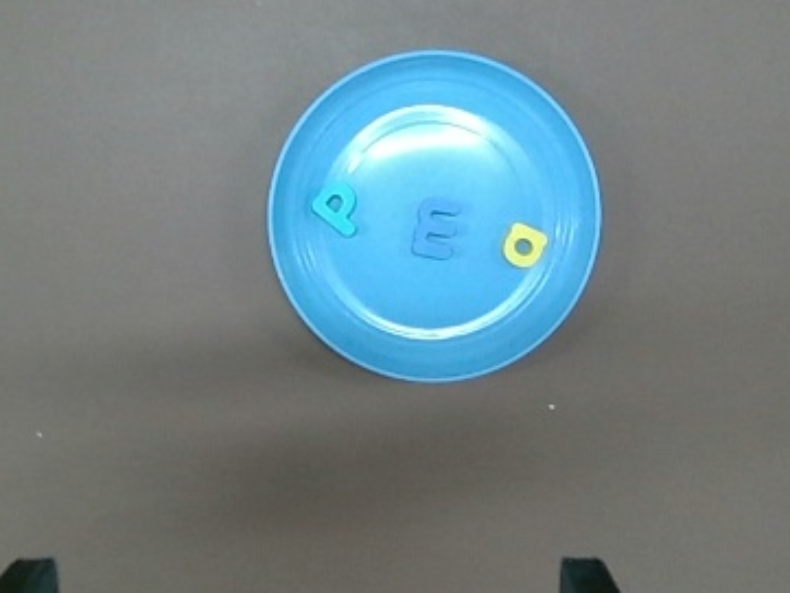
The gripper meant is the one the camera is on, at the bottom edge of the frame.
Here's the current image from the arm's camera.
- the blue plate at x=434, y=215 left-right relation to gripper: right
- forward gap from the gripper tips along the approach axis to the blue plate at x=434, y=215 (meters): 0.366
